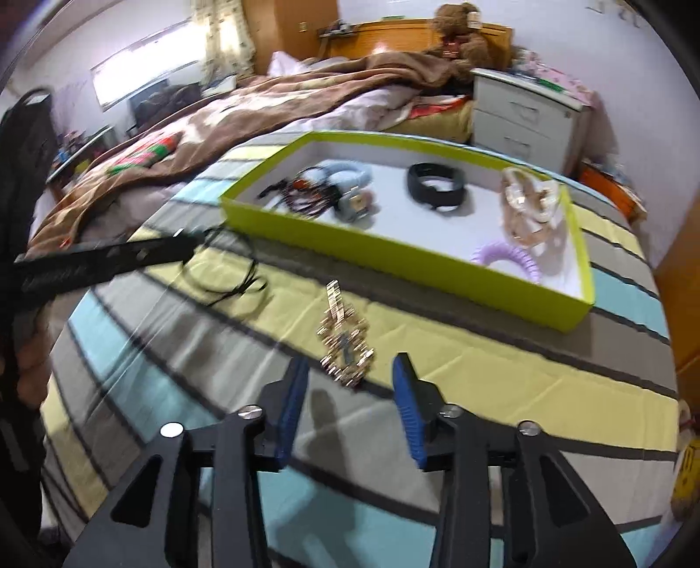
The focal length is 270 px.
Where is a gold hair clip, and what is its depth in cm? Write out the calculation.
Position in the image: (344, 332)
Edges: (320, 336), (366, 331)
Size in the image = √((366 − 320)² + (336 − 331)²) = 46 px
Real size ≈ 2.6 cm
Distance = focal length × real size / size in the image = 270 × 2.6 / 46 = 15.3 cm
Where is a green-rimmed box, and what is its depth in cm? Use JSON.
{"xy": [555, 306], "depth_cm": 11.8}
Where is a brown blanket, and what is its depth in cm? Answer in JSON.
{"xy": [249, 113], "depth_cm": 61.9}
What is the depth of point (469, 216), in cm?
19.8
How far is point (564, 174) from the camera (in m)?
0.623
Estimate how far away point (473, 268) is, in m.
0.129
